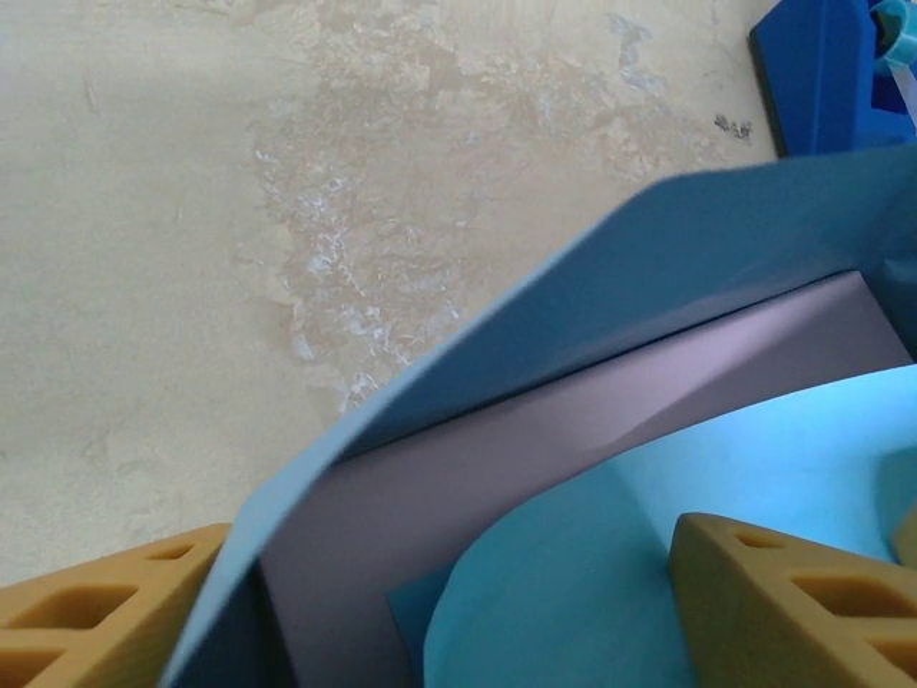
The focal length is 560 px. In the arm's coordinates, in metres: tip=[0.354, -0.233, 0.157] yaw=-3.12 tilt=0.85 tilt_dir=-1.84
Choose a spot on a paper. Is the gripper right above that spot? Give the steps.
Paper: pixel (559, 601)
Where the gripper would land: (457, 544)
Gap right in the picture: about 0.014 m
Gap up in the picture: about -0.008 m
Picture right, in the arm's axes = (cos(yaw), sin(yaw)) = (cos(-3.12), sin(-3.12)) = (-1.000, -0.022)
Picture up, in the arm's axes = (-sin(yaw), cos(yaw)) = (0.022, -1.000)
Move = gap right * picture right + gap up * picture up = 0.014 * (-1.000, -0.022) + (-0.008) * (0.022, -1.000) = (-0.014, 0.008) m
Goal = tip + move = (0.354, -0.233) + (-0.014, 0.008) = (0.340, -0.225) m
Distance to move = sqrt((-0.014)^2 + 0.008^2) = 0.016 m
Lined up (within 0.02 m)? 0.016 < 0.02, so yes
